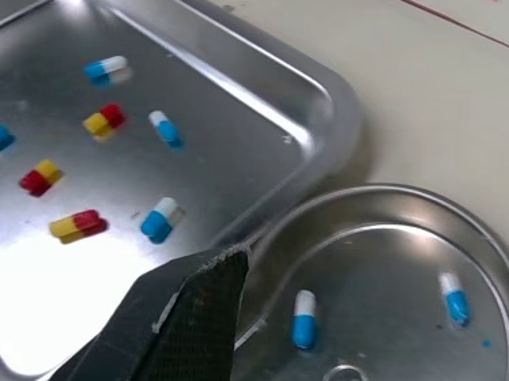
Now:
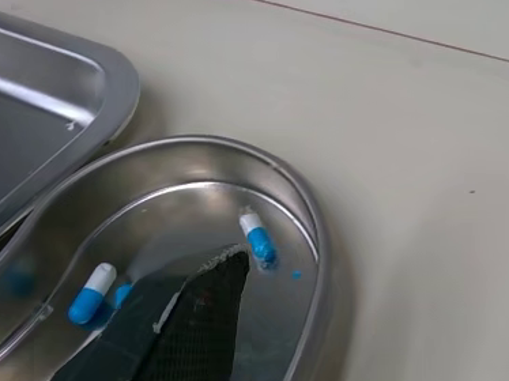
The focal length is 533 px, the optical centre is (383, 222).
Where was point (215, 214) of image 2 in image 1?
[415, 261]
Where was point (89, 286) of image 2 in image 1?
[303, 311]
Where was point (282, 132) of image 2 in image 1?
[485, 186]
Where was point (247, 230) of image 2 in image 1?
[446, 289]
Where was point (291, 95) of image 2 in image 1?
[497, 146]
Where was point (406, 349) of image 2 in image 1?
out of view
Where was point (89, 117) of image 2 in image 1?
[305, 134]
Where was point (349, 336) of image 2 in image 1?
out of view
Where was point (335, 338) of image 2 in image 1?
out of view
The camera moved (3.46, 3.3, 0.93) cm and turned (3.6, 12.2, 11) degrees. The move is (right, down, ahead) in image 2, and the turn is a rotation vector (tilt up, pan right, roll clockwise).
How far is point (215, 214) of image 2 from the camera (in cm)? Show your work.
Same point in image 1: (415, 261)
Lens distortion: small
Without the rotation = (415, 261) rotated by (-3.6, -12.2, -11) degrees = (312, 299)
Parallax in x = 312 - 215 = 97 px
Pixels from centre = 312 - 383 = -71 px
Depth = (focal length * move right - pixels from centre * move ahead) / parallax = (533 * 3.46 - (-71) * 0.93) / 97 = (1844.18 - (-66.03)) / 97 = 1910.21 / 97 = 19.7 cm
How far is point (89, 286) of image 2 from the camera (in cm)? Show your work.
Same point in image 1: (303, 311)
Lens distortion: small
Without the rotation = (303, 311) rotated by (-3.6, -12.2, -11) degrees = (204, 378)
Parallax in x = 204 - 89 = 115 px
Pixels from centre = 204 - 383 = -179 px
Depth = (focal length * move right - pixels from centre * move ahead) / parallax = (533 * 3.46 - (-179) * 0.93) / 115 = (1844.18 - (-166.47)) / 115 = 2010.65 / 115 = 17.5 cm
